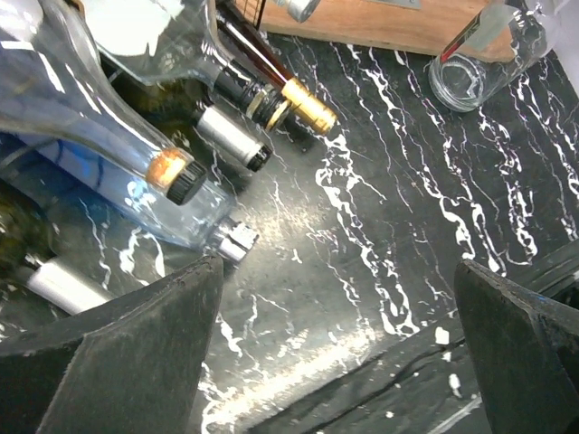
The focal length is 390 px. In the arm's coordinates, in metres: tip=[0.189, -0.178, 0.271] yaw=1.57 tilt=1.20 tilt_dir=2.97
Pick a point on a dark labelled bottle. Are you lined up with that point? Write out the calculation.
Dark labelled bottle: at (10, 253)
Spot straight below the gripper: (232, 309)
Error right in the picture ≈ -0.165 m
Error up in the picture ≈ 0.030 m
Picture right, in the arm's axes = (cos(yaw), sin(yaw)) = (cos(1.57), sin(1.57)) = (0.001, 1.000)
Picture up, in the arm's axes = (-sin(yaw), cos(yaw)) = (-1.000, 0.001)
Move = error right × picture right + error up × picture up = -0.165 × (0.001, 1.000) + 0.030 × (-1.000, 0.001) = (-0.030, -0.165) m
Target = tip + move = (0.189, -0.178) + (-0.030, -0.165) = (0.159, -0.343) m
Length of the move = √((-0.030)² + (-0.165)²) = 0.168 m
Lined up (within 0.02 m)? 0.168 ≥ 0.02, so no
